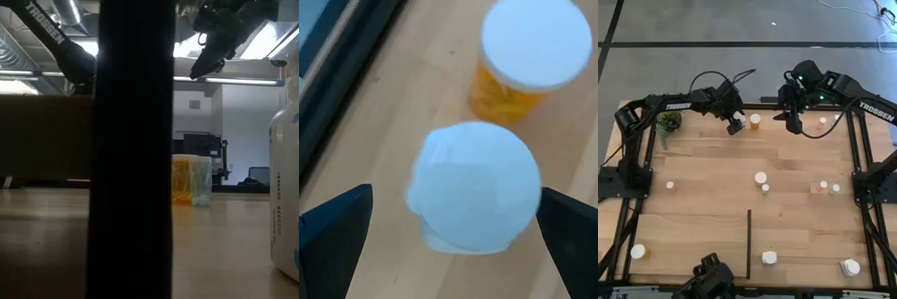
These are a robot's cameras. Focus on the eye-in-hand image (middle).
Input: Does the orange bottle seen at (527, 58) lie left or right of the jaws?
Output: Right.
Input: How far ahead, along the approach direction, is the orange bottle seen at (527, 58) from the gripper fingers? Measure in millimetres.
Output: 20 mm.
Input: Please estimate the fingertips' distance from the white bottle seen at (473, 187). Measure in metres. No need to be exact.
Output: 0.03 m.
